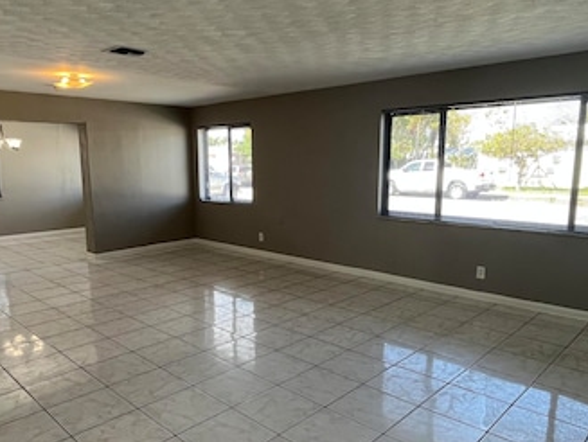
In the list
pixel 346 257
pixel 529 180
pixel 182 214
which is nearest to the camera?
pixel 529 180

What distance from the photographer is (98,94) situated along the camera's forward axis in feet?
20.4

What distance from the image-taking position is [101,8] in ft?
8.97

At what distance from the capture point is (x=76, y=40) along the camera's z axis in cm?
340

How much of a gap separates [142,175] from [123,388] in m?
4.81

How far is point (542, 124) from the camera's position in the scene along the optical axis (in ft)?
14.2

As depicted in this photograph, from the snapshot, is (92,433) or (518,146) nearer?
(92,433)

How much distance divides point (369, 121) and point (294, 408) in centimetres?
371

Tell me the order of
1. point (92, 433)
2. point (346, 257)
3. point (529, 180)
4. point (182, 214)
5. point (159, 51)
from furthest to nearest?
point (182, 214)
point (346, 257)
point (529, 180)
point (159, 51)
point (92, 433)

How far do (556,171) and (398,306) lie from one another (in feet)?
6.22

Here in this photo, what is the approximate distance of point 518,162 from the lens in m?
4.49

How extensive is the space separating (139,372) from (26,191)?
6.56 meters

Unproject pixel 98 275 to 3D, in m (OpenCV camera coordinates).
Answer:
(-2.63, 0.74, 5.86)

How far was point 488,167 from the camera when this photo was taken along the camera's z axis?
185 inches

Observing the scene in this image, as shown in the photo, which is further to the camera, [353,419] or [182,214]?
[182,214]

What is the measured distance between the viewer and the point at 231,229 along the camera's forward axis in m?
7.31

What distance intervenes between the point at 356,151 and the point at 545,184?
6.82ft

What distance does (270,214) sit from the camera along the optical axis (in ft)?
22.0

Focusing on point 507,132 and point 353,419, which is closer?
point 353,419

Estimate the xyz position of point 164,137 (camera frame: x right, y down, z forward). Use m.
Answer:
(-2.15, -1.35, 7.40)

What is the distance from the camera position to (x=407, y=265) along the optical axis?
5.29 m

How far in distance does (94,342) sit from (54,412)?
1106 millimetres

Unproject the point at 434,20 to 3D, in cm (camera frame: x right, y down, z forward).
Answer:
(92, -132, 314)
